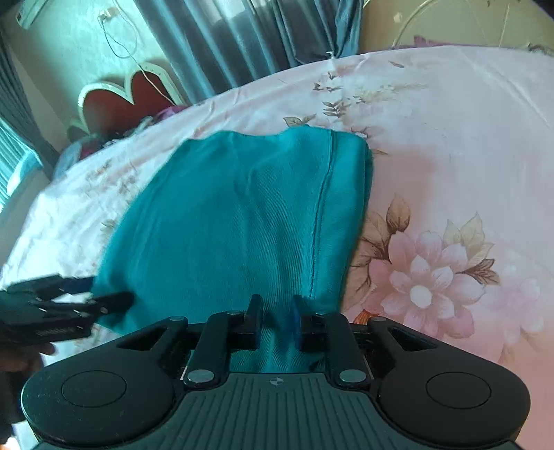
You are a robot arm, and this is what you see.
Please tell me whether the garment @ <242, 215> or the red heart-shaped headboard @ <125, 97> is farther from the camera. The red heart-shaped headboard.
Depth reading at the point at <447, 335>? Roughly 12.0 centimeters.
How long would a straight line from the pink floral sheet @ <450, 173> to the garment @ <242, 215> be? Roughly 18.3 centimeters.
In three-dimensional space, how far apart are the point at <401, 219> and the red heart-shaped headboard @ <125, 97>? Roughly 213.9 centimeters.
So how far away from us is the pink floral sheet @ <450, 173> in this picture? Roughly 18.4 centimeters.
